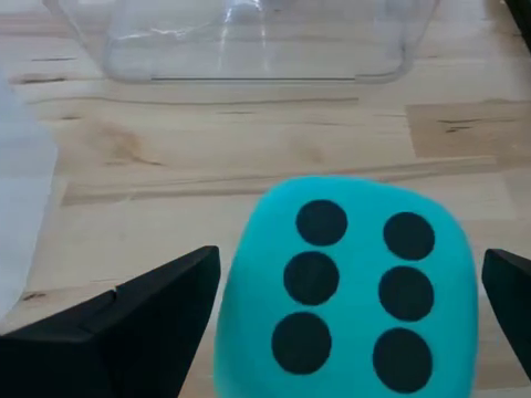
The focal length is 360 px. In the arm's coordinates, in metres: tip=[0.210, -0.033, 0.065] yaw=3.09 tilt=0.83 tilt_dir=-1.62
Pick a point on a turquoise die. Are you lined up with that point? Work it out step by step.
Turquoise die: pixel (347, 287)
Where the gripper would land, going straight down: (354, 261)
Gap right in the image ≈ -0.002 m
Gap up in the image ≈ -0.009 m
Image right, in the arm's axes = (cos(yaw), sin(yaw)) = (cos(3.09), sin(3.09)) = (-0.999, 0.052)
Image up, in the arm's axes = (-sin(yaw), cos(yaw)) = (-0.052, -0.999)
Move = gap right * image right + gap up * image up = -0.002 * (-0.999, 0.052) + (-0.009) * (-0.052, -0.999) = (0.002, 0.009) m
New position = tip + move = (0.210, -0.033) + (0.002, 0.009) = (0.212, -0.024) m
Distance to move = sqrt(0.002^2 + 0.009^2) = 0.009 m
Lined up (within 0.02 m)? 0.009 < 0.02, so yes
